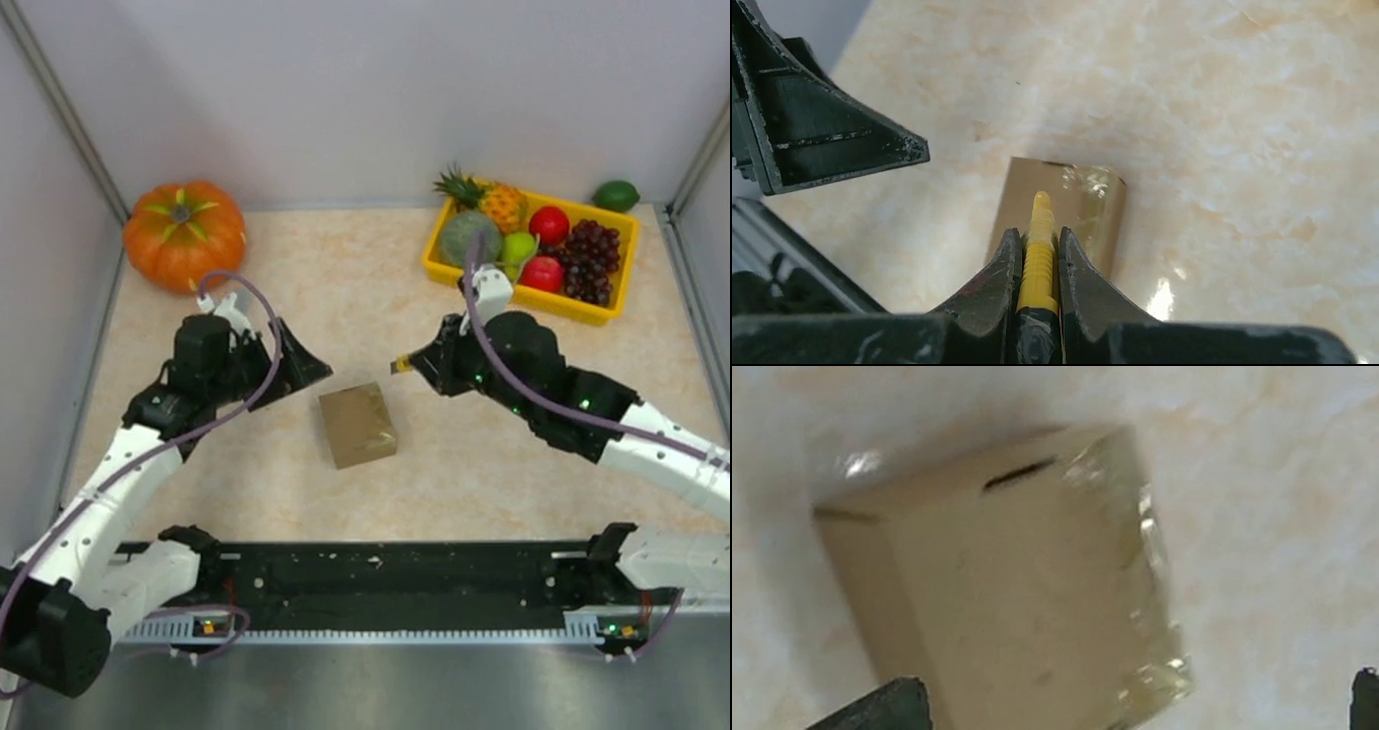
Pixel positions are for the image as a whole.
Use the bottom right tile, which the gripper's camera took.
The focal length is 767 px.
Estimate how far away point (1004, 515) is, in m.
0.249
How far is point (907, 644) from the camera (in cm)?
24.9
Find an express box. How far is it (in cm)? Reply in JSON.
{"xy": [1008, 617], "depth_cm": 25.5}
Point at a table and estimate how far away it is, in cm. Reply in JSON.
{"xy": [1317, 382], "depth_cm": 44.8}
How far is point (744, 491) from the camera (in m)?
0.253
